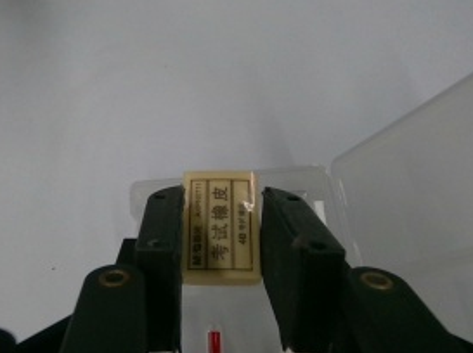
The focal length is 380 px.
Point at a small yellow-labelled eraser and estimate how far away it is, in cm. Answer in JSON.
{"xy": [219, 210], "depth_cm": 10.6}
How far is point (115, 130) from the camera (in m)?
0.17
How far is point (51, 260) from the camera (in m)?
0.15
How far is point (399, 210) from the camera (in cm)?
14.9
